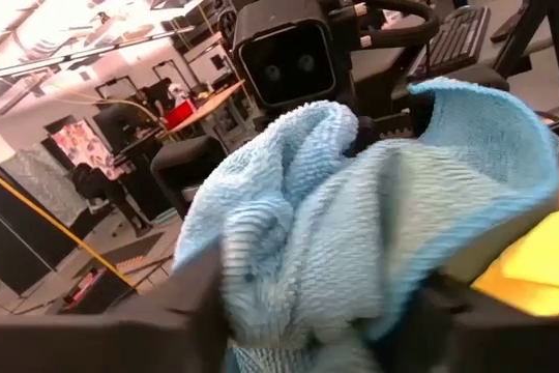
Estimate the straight-line distance from the gripper tips to the blue towel at pixel column 337, row 227. Answer: 29 mm
How far the fingers are from the yellow towel at pixel column 542, row 276? Answer: 327 mm
